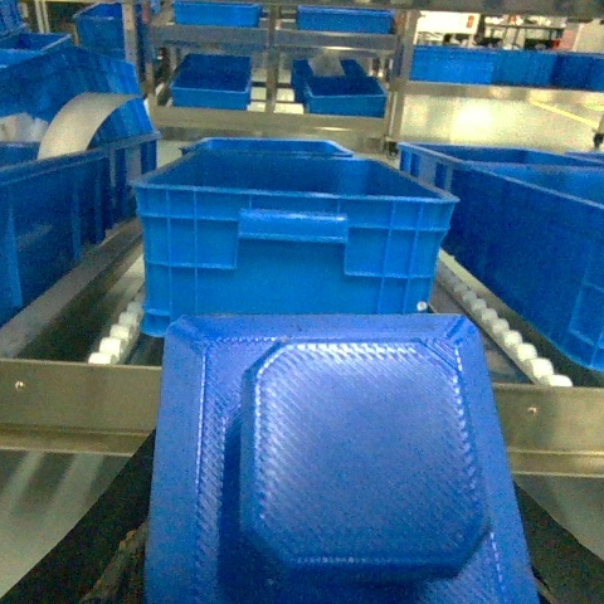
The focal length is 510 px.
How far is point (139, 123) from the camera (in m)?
1.11
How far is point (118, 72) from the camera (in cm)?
104.2
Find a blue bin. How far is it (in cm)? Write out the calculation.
Location: (252, 232)
Opposite edges: (145, 245), (447, 227)
Apparent span = √((447 - 145)² + (245 - 227)²) = 303 px
True span ≈ 29.3 cm
Distance from the camera = focal length × true span / apparent span = 510 × 29.3 / 303 = 49.3 cm
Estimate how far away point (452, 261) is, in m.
0.96
